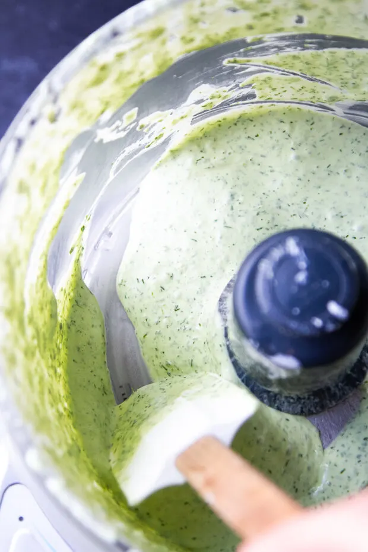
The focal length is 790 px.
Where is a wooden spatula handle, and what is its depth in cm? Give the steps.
Location: (234, 488)
Opposite edges: (186, 450), (279, 522)
Apparent span = sqrt((279 - 186)^2 + (522 - 450)^2) = 118 px
Real span: about 4.8 cm
Depth = focal length * real span / apparent span = 790 * 4.8 / 118 = 32.1 cm
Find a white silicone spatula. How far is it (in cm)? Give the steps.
Location: (196, 450)
Opposite edges: (128, 399), (285, 518)
Apparent span = sqrt((285 - 128)^2 + (518 - 399)^2) = 197 px
Real span: about 8.9 cm
Depth = focal length * real span / apparent span = 790 * 8.9 / 197 = 35.7 cm
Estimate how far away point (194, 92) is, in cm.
42.2
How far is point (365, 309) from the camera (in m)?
0.338
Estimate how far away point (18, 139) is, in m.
0.327
